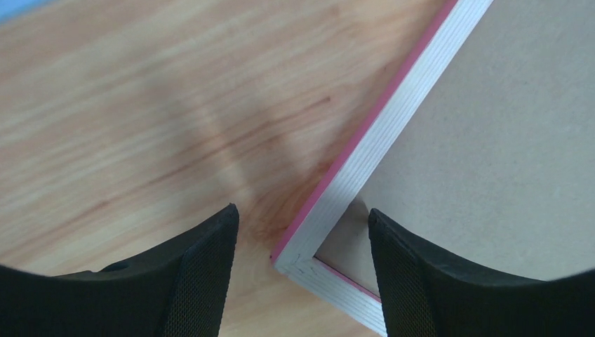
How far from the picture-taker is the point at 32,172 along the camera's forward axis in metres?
0.144

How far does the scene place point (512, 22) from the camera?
15.9 centimetres

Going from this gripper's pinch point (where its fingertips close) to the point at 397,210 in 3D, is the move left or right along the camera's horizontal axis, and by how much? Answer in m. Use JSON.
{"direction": "right", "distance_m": 0.052}

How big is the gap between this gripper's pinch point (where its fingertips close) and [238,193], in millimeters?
34

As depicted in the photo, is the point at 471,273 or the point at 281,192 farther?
the point at 281,192

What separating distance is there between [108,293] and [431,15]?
0.587 ft

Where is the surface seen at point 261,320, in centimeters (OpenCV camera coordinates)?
(-2.3, 8.2, 16.6)

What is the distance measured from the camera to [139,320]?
0.202ft

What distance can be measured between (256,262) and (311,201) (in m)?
0.045

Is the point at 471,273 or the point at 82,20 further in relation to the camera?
the point at 82,20

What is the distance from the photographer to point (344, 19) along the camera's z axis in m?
0.153

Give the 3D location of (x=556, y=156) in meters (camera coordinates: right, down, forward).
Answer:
(0.145, -0.009, 0.171)

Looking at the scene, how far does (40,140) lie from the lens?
0.468 ft

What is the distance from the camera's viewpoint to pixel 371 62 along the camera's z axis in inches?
6.18

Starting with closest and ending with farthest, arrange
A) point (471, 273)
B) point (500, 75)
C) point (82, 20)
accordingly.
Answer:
point (471, 273) < point (82, 20) < point (500, 75)

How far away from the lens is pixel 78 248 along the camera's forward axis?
151 millimetres

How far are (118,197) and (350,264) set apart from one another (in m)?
0.124

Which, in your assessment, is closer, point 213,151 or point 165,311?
point 165,311

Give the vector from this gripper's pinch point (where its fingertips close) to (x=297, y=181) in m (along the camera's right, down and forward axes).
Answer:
(-0.002, -0.013, 0.010)

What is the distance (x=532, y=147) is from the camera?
0.555 feet

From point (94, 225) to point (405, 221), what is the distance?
0.530ft

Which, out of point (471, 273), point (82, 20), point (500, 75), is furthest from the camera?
point (500, 75)

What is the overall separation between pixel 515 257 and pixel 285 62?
17.1cm

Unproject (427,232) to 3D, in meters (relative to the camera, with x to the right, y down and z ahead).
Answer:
(0.069, 0.033, 0.167)

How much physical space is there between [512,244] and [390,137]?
0.100 m

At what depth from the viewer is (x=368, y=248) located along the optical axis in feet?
0.541

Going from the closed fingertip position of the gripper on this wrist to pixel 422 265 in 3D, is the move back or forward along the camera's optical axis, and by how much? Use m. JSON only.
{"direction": "back", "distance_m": 0.071}
